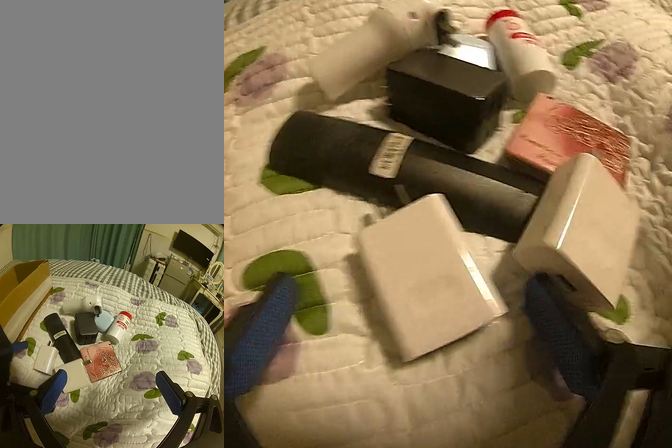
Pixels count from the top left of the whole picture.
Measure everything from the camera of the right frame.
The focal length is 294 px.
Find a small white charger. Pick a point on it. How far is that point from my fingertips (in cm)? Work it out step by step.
Where the fingertips would meet: pixel (408, 270), depth ≈ 13.1 cm
Small white charger: pixel (429, 275), depth ≈ 11.5 cm
Forward = object depth - fingertip depth = 11.5 - 13.1 = -1.6 cm
Right of the fingertips ≈ 0.8 cm
Down from the fingertips ≈ -0.2 cm
Straight-line distance = √(forward² + right² + down²) = √((-1.6)² + 0.8² + (-0.2)²) = 1.8 cm
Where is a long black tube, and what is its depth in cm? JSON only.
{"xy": [398, 168], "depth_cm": 14.2}
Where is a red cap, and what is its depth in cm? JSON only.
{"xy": [500, 15], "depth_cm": 19.4}
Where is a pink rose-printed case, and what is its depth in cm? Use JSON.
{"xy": [569, 139], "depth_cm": 14.4}
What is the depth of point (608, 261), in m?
0.094
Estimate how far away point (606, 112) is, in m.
0.174
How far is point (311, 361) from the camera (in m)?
0.110
